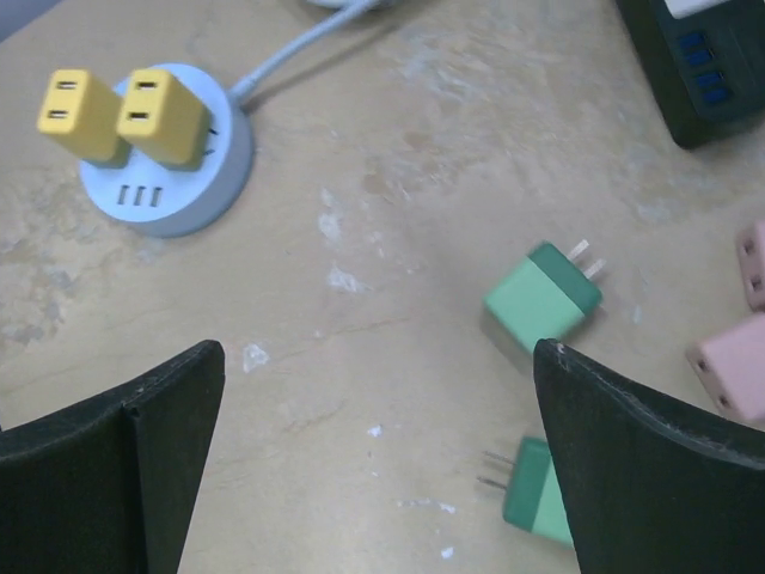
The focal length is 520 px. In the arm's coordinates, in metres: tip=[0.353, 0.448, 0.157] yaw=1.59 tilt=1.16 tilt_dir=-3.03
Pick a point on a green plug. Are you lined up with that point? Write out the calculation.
Green plug: at (533, 502)
Going straight down, the gripper lands at: (434, 387)
Error right in the image ≈ 0.047 m
Error up in the image ≈ -0.055 m
Image right, in the arm's axes = (cos(yaw), sin(yaw)) = (cos(1.59), sin(1.59)) = (-0.019, 1.000)
Image up, in the arm's axes = (-sin(yaw), cos(yaw)) = (-1.000, -0.019)
Move = error right × image right + error up × image up = 0.047 × (-0.019, 1.000) + (-0.055) × (-1.000, -0.019) = (0.054, 0.048) m
Target = tip + move = (0.353, 0.448) + (0.054, 0.048) = (0.407, 0.496) m
Distance to move = √(0.054² + 0.048²) = 0.072 m
Lined up (within 0.02 m)? 0.072 ≥ 0.02, so no
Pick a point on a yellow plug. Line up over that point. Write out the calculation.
Yellow plug: at (164, 122)
Going straight down, the gripper lands at: (434, 387)
Error right in the image ≈ -0.132 m
Error up in the image ≈ 0.136 m
Image right, in the arm's axes = (cos(yaw), sin(yaw)) = (cos(1.59), sin(1.59)) = (-0.019, 1.000)
Image up, in the arm's axes = (-sin(yaw), cos(yaw)) = (-1.000, -0.019)
Move = error right × image right + error up × image up = -0.132 × (-0.019, 1.000) + 0.136 × (-1.000, -0.019) = (-0.133, -0.135) m
Target = tip + move = (0.353, 0.448) + (-0.133, -0.135) = (0.220, 0.313) m
Distance to move = √((-0.133)² + (-0.135)²) = 0.190 m
Already lined up (within 0.02 m)? 0.190 ≥ 0.02, so no
